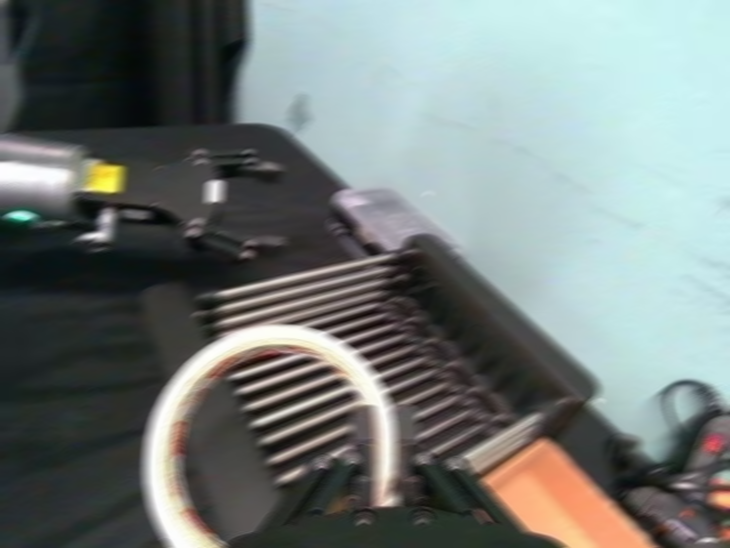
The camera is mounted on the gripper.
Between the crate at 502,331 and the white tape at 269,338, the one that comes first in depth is the white tape.
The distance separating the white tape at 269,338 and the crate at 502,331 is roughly 23.6 centimetres.
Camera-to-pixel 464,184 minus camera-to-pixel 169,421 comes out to 34.5 centimetres.
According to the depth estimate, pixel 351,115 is 68.4 centimetres from the camera.
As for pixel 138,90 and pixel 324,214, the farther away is pixel 138,90.
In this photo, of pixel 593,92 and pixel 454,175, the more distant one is pixel 454,175.
